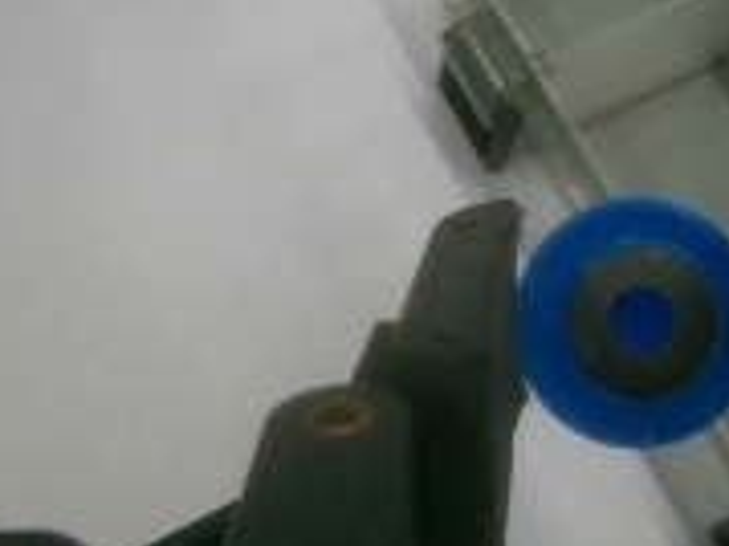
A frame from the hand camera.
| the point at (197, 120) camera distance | 21.8 cm. |
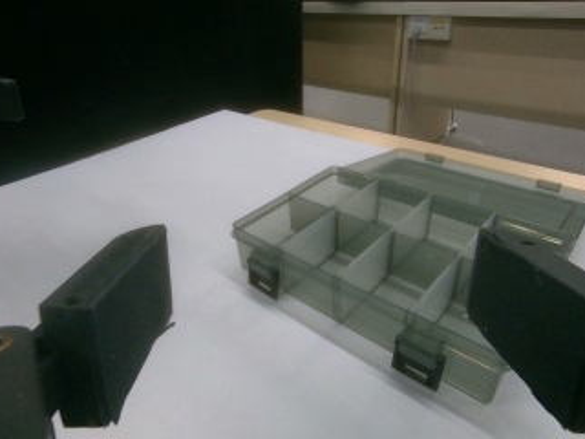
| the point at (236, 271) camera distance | 31.2 cm. |
